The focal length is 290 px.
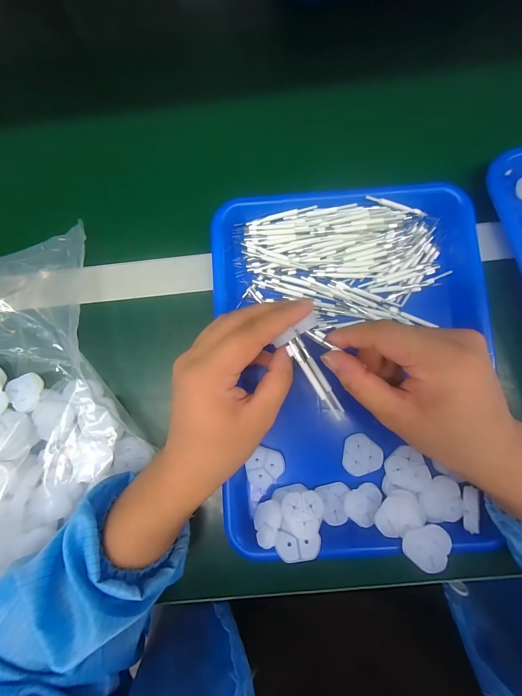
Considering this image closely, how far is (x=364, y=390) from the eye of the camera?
7.85 inches

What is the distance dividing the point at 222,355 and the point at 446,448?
0.15 meters

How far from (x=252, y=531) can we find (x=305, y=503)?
0.176 ft

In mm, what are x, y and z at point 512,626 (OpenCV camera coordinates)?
(234, 259, 273)

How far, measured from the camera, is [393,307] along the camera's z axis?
0.29 m

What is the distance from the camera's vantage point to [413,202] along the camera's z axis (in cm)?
29.7

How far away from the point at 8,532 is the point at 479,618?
438 millimetres

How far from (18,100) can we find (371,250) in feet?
3.08

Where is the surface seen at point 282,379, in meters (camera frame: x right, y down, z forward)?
(0.016, 0.022, 0.210)

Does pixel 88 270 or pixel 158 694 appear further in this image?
pixel 88 270

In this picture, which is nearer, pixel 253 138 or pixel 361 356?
pixel 361 356

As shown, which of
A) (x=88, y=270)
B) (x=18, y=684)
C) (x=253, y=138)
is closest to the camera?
(x=18, y=684)

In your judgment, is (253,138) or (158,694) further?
(253,138)

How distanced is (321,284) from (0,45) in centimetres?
92.8

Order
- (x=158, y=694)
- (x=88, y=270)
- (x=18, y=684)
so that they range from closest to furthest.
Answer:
(x=18, y=684) → (x=158, y=694) → (x=88, y=270)

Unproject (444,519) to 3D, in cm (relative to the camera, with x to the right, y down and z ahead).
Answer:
(16.1, 15.0, 25.7)

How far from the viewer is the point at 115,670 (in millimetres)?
222

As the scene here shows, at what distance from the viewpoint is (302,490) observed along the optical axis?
271 mm

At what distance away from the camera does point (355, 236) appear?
275 millimetres

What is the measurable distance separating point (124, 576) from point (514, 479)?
10.69 inches

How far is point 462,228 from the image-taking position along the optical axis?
0.28m

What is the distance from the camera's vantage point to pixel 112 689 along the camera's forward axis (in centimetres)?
21.4

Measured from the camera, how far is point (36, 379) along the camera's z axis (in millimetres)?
287
